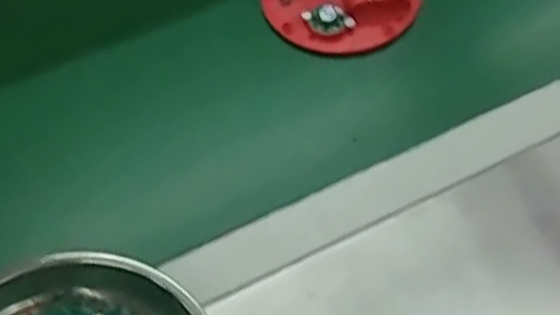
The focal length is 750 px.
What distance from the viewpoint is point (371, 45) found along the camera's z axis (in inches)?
22.96

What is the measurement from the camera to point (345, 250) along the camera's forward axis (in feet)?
1.531

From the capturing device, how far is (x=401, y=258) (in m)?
0.463

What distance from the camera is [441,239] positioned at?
0.467 meters

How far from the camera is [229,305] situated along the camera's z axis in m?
0.464

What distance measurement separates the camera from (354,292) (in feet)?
1.517

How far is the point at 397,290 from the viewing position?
461 millimetres

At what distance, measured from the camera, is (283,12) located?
0.599 m

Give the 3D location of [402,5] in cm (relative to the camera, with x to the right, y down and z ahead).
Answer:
(9.4, -11.5, 58.0)

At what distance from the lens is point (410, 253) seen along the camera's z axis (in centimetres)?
46.4
